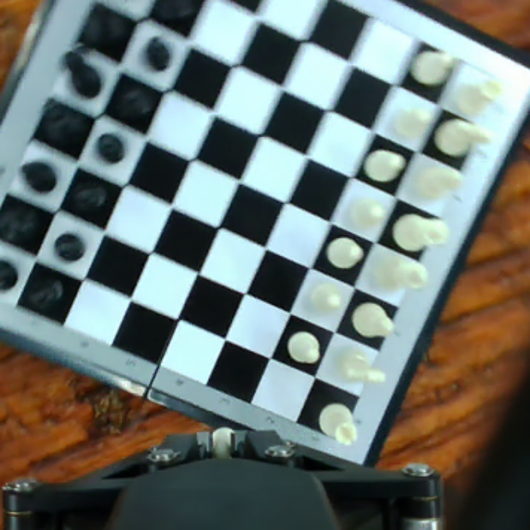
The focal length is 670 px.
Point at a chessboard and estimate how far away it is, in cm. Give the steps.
Position in the image: (247, 145)
Edge pixels: (7, 83), (454, 276)
Size in pixels = √((454 − 7)² + (276 − 83)²) = 487 px
Real size ≈ 21.8 cm
Depth = focal length × real size ÷ size in pixels = 670 × 21.8 ÷ 487 = 30.0 cm
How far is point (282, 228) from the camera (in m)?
0.30
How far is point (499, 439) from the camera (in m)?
0.33
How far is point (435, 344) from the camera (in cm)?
32.7
